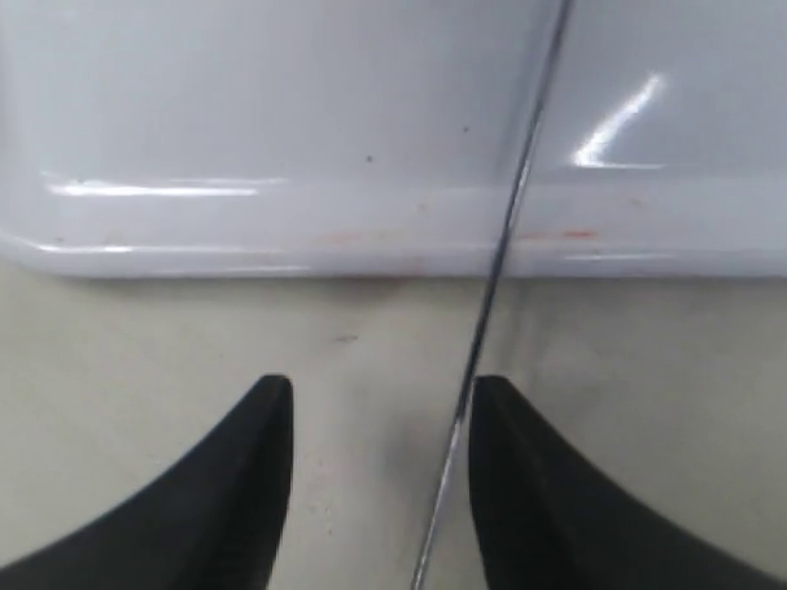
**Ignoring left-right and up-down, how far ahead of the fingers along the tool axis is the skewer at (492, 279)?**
About 2.6 cm.

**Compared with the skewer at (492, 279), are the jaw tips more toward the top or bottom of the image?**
Bottom.

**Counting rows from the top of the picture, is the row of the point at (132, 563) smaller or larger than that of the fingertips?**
Larger.

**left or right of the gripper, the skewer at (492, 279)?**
Right.

